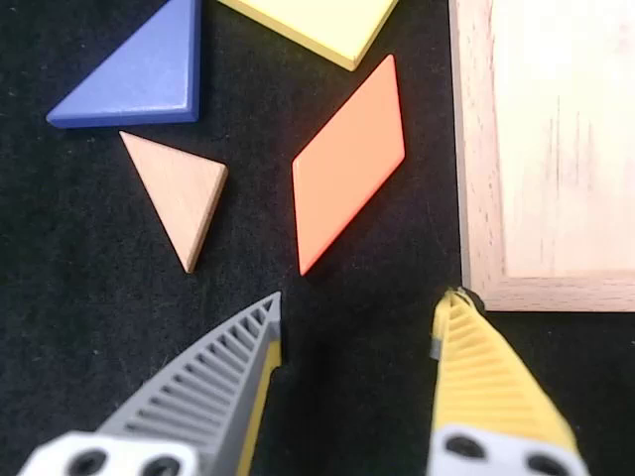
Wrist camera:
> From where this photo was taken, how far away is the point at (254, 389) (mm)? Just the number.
97
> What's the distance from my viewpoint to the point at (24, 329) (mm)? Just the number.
138
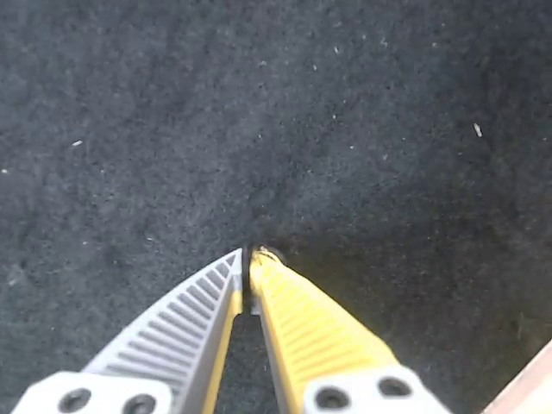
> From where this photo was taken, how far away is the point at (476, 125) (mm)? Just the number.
118
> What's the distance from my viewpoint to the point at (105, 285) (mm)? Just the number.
126
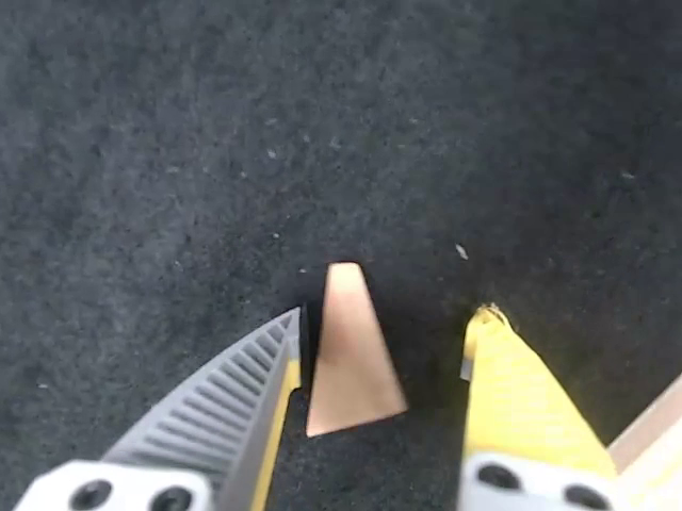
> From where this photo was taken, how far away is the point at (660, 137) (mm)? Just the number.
107
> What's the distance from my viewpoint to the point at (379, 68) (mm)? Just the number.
100
